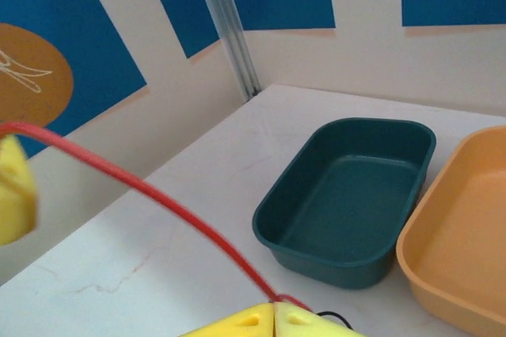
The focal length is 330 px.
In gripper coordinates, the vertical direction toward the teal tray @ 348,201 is down.
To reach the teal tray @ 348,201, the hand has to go right.
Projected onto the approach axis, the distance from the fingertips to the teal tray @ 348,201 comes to 13 in.
